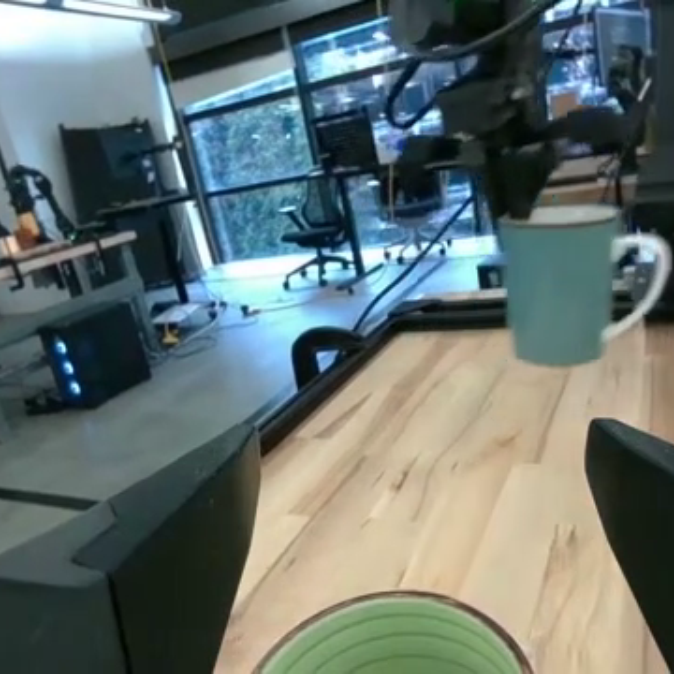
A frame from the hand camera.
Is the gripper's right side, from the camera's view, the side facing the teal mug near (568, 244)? yes
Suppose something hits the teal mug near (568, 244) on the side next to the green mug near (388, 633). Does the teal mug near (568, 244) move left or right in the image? right
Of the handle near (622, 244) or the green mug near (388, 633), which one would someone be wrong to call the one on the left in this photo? the handle
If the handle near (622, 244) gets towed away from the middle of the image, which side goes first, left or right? right
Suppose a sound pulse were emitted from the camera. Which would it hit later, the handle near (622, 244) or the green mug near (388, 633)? the handle
